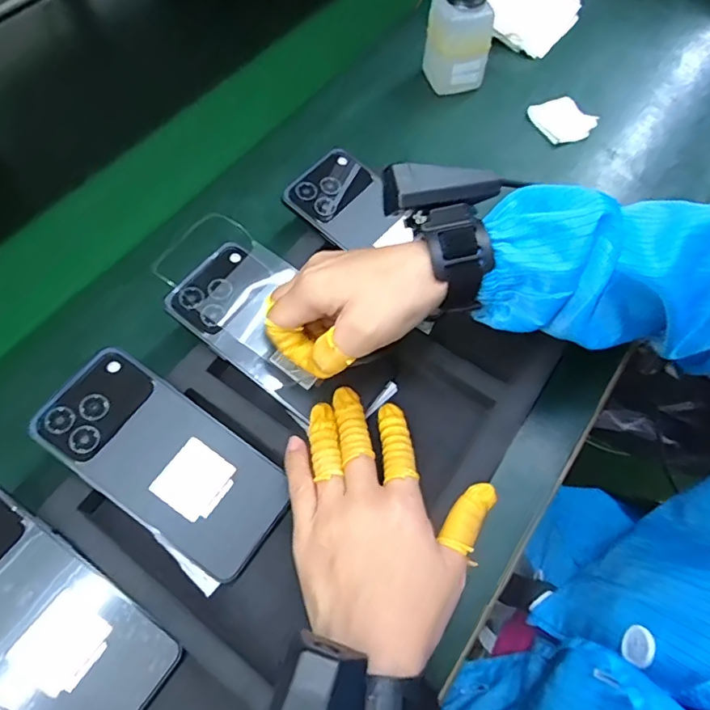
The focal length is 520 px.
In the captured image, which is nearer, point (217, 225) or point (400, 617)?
point (400, 617)

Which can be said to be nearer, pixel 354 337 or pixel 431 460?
pixel 354 337

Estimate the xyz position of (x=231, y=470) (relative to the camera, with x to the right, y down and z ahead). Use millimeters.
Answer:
(-79, 74, 335)

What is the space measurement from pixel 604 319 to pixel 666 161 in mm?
271

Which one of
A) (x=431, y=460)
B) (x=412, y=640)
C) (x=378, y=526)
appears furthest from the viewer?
(x=431, y=460)

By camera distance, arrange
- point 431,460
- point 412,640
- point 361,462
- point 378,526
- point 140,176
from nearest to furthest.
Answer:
point 412,640
point 378,526
point 361,462
point 431,460
point 140,176

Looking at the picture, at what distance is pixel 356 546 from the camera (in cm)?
26.8

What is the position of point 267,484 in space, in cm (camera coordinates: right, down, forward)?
(-5.7, 8.4, 33.8)

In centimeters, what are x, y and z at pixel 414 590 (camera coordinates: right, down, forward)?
(3.0, 11.8, 26.1)

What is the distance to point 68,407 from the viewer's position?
1.071 feet

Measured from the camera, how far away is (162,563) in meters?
0.32

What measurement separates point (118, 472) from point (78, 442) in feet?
0.10

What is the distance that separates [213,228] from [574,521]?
43.1 centimetres

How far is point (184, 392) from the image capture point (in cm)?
35.2

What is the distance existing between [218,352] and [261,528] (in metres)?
0.12

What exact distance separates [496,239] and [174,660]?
0.986 ft

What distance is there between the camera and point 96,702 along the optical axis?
0.916ft

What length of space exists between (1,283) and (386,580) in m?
0.48

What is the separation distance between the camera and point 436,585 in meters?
0.27

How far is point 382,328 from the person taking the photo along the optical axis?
0.945ft

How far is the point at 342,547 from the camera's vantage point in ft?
0.88

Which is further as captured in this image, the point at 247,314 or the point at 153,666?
the point at 247,314

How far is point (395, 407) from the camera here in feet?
1.15
